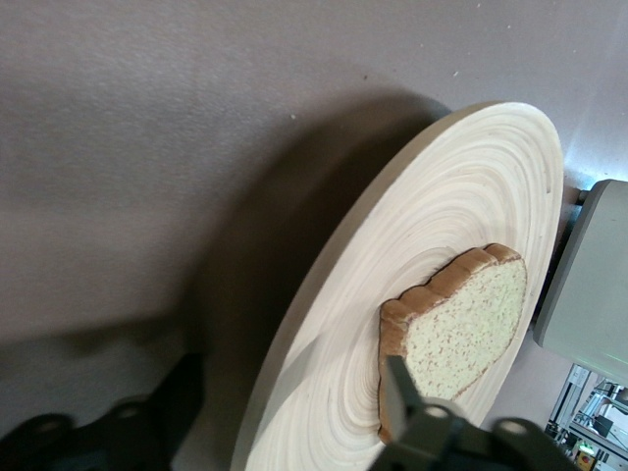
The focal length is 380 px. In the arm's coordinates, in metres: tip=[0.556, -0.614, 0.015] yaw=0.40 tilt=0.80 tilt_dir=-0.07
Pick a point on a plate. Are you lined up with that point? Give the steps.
Plate: at (476, 182)
Spot straight below the gripper: (293, 383)
Offset right in the picture ≈ 0.133 m
Offset up in the picture ≈ 0.064 m
Picture right, in the arm's axes = (cos(yaw), sin(yaw)) = (cos(0.40), sin(0.40)) = (0.921, 0.389)
Picture up, in the arm's axes = (-sin(yaw), cos(yaw)) = (-0.389, 0.921)
Move = offset right · picture right + offset up · picture up = 0.133 · (0.921, 0.389) + 0.064 · (-0.389, 0.921) = (0.098, 0.111) m
Target = tip + move = (0.556, -0.614) + (0.098, 0.111) = (0.654, -0.503) m
Distance to move = √(0.098² + 0.111²) = 0.148 m
Lined up (within 0.02 m)? 0.148 ≥ 0.02, so no
